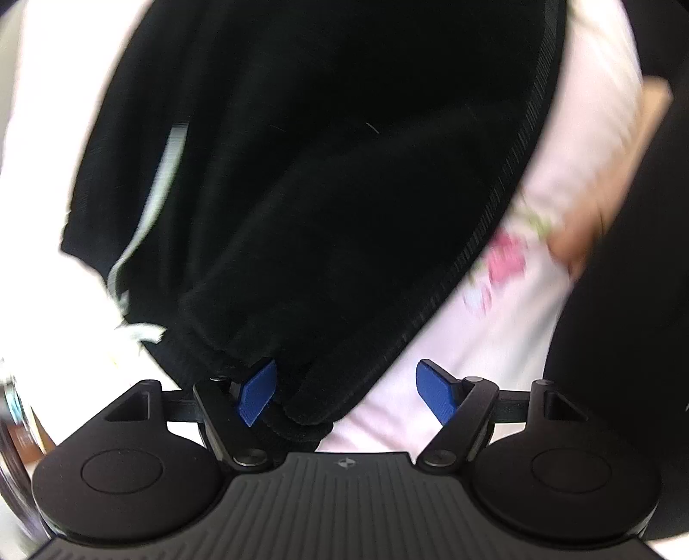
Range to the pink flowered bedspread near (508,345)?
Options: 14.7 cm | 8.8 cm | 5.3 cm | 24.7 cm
14.7 cm
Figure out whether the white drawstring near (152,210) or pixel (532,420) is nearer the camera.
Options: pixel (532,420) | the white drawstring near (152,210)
pixel (532,420)
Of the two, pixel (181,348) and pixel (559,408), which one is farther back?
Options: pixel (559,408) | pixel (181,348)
pixel (181,348)
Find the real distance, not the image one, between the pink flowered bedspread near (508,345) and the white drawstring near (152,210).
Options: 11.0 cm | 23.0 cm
23.0 cm
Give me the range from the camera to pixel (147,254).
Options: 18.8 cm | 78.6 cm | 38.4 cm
18.8 cm
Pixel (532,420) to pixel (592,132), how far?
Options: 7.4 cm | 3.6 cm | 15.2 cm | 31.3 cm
15.2 cm
